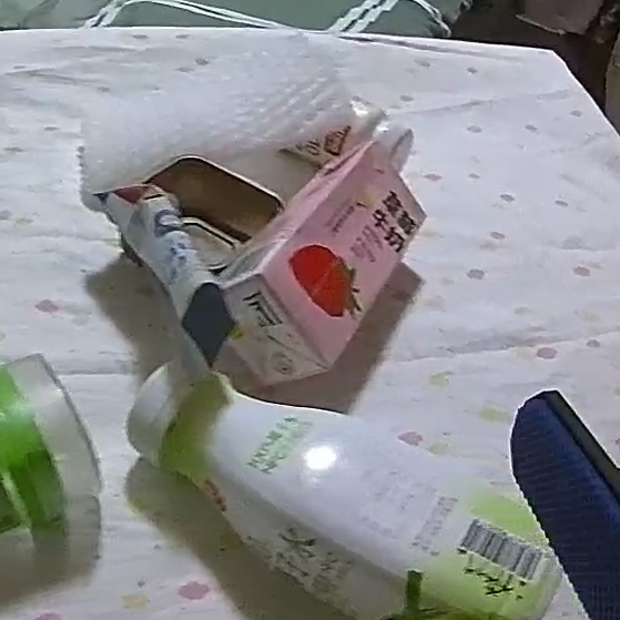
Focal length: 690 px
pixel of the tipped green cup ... (13, 453)
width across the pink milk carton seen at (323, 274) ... 5cm
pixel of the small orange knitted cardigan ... Not in this picture
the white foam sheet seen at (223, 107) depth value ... 37cm
